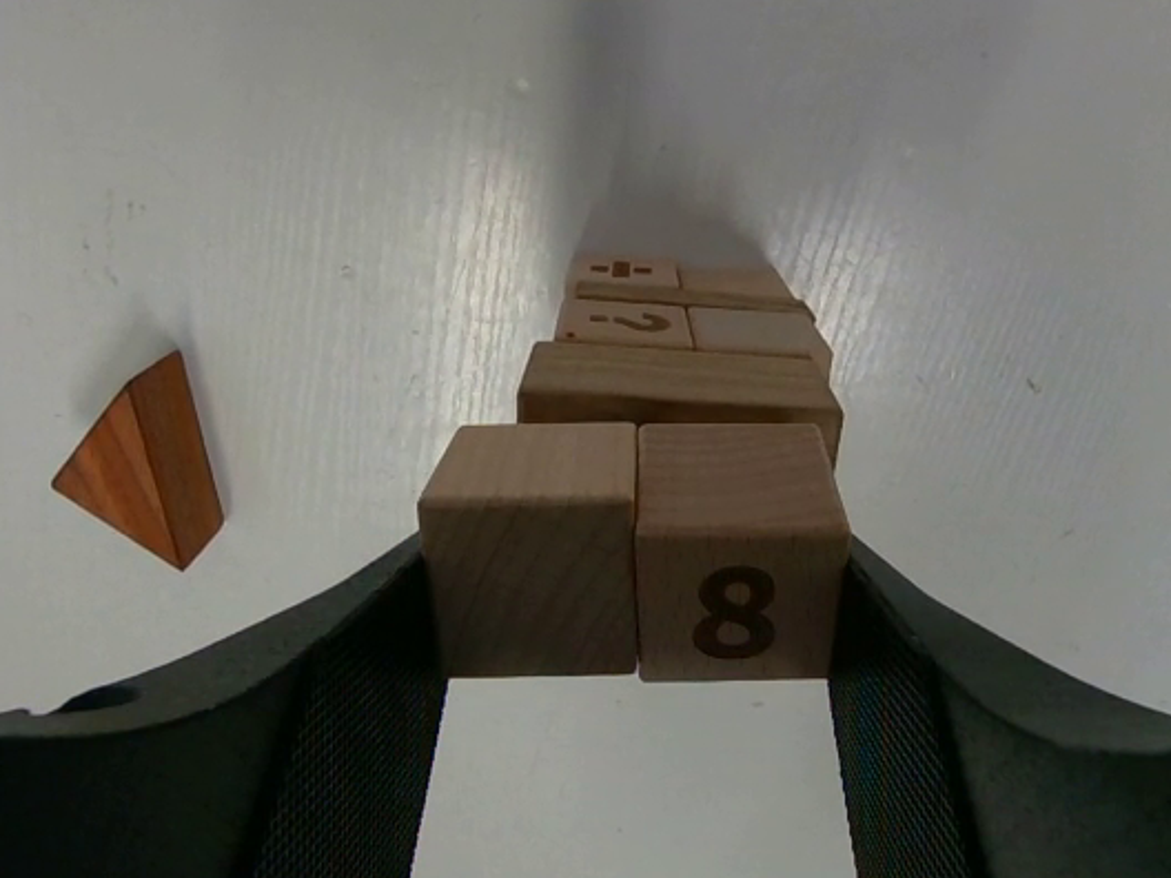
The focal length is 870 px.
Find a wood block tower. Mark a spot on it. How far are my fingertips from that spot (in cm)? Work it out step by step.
Where the fingertips would meet: at (640, 536), depth ≈ 14.9 cm
Wood block tower: at (650, 522), depth ≈ 11.8 cm
Forward = object depth - fingertip depth = 11.8 - 14.9 = -3.1 cm
Right of the fingertips ≈ 0.3 cm
Down from the fingertips ≈ -0.6 cm
Distance = √(forward² + right² + down²) = √((-3.1)² + 0.3² + (-0.6)²) = 3.2 cm
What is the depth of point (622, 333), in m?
0.186
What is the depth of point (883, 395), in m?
0.271
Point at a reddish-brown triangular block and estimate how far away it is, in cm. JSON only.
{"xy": [138, 473], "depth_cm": 23.7}
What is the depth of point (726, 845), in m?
0.349
